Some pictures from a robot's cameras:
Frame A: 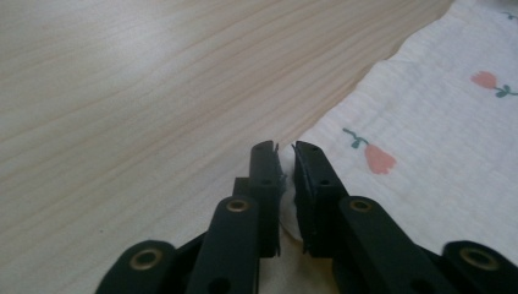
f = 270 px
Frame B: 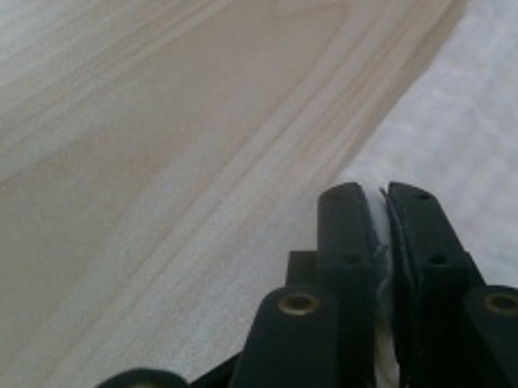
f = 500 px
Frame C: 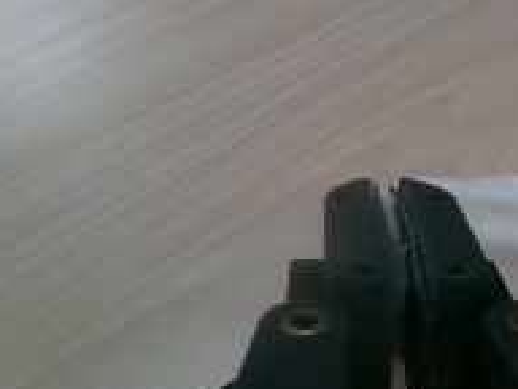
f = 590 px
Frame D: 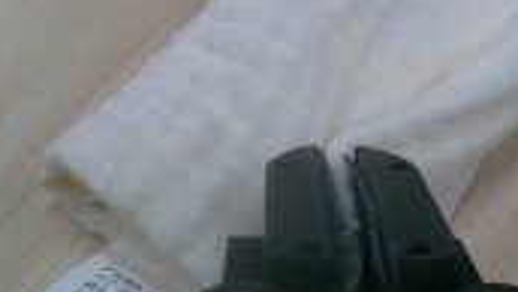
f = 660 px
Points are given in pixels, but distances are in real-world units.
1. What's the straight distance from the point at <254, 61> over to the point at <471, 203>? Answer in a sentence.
Taking depth into account, the point at <254, 61> and the point at <471, 203> are 5.0 centimetres apart.
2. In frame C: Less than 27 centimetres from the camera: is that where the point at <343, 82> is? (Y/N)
Y
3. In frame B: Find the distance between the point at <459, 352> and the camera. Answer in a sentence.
The camera is separated from the point at <459, 352> by 6.9 centimetres.
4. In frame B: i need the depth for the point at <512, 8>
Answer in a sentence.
Relative to the camera, the point at <512, 8> sits at a depth of 15.5 centimetres.
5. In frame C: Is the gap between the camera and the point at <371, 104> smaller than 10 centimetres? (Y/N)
N
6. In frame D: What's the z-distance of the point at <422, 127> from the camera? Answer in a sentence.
Relative to the camera, the point at <422, 127> sits at a depth of 11.8 centimetres.
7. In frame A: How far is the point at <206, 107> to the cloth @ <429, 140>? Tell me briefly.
Straight-line distance, the point at <206, 107> to the cloth @ <429, 140>: 11.7 centimetres.
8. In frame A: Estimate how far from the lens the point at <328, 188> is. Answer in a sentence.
From the lens, the point at <328, 188> is about 7.3 centimetres away.
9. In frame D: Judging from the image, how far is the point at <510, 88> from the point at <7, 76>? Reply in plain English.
Straight-line distance, the point at <510, 88> to the point at <7, 76>: 10.4 centimetres.
